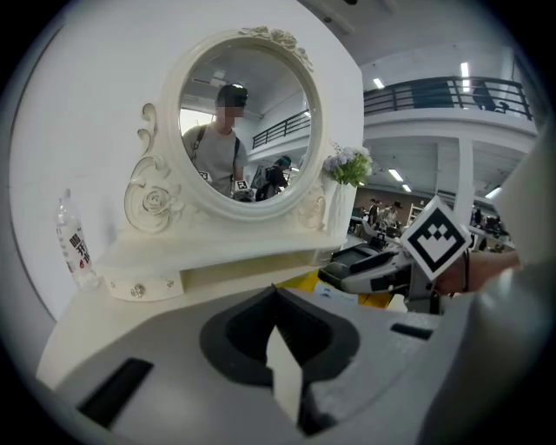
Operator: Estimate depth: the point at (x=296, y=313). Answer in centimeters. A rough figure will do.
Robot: 8 centimeters.
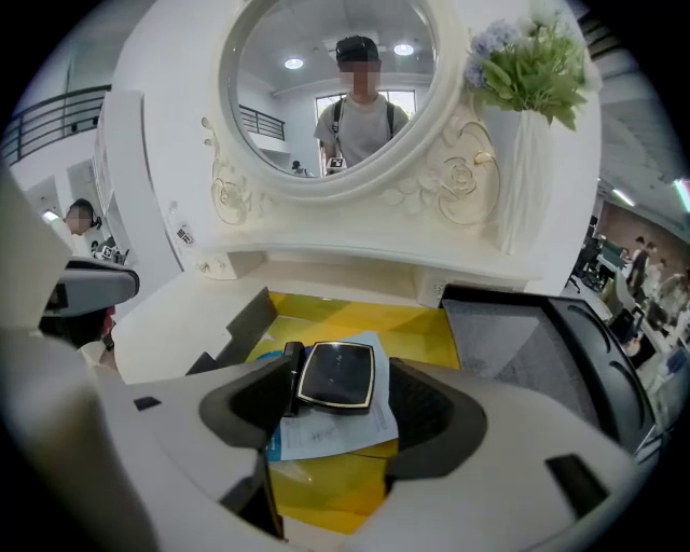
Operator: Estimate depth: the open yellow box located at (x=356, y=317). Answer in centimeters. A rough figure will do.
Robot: 19 centimeters.
